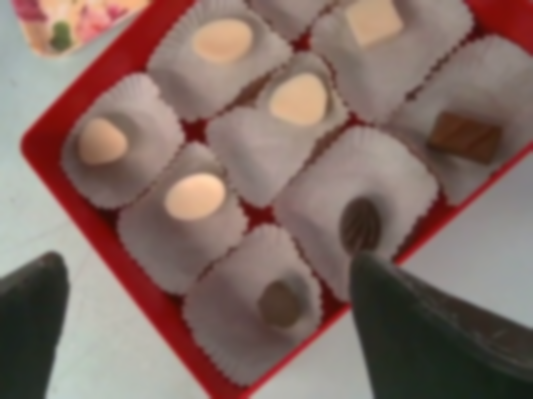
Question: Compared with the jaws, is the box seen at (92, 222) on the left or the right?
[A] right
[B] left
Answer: [B] left

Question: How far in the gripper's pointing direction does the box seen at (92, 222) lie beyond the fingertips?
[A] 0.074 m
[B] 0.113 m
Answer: [B] 0.113 m

